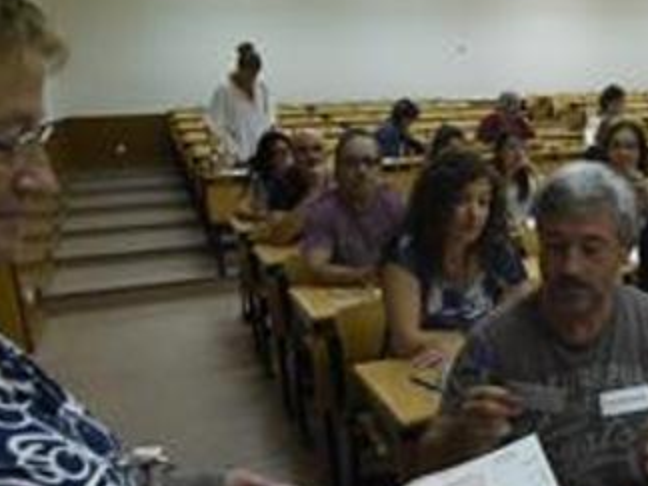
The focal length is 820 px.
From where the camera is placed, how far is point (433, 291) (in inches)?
110

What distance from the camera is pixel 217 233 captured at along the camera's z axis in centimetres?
774

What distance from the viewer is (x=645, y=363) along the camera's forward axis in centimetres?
162

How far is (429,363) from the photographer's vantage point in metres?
2.48

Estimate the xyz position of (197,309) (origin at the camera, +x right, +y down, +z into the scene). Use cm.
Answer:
(-91, 53, 664)

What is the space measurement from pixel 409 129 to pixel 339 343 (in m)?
5.79

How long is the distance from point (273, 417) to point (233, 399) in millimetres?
400

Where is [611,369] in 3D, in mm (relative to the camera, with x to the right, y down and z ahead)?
(589, 257, 1595)

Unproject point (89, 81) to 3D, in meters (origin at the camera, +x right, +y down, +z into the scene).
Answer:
(-3.14, -2.22, 13.09)

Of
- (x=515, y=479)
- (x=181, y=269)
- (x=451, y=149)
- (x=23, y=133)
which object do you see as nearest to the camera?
(x=23, y=133)

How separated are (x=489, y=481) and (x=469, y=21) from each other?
13509 mm

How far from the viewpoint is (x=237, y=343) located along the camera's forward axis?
562 cm

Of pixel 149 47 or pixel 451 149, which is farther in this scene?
pixel 149 47

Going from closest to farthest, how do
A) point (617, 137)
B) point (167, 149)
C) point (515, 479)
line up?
point (515, 479), point (617, 137), point (167, 149)

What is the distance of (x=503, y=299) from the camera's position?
2883mm

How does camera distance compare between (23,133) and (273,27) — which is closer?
(23,133)

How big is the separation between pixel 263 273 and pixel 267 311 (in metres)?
0.26

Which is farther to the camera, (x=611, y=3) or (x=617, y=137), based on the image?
(x=611, y=3)

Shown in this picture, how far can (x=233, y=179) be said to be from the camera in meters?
7.50

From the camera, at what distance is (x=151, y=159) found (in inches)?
517

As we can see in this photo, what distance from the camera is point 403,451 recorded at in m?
2.17

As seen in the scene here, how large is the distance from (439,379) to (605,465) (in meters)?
0.79

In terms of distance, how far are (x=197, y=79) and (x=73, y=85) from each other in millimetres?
1707
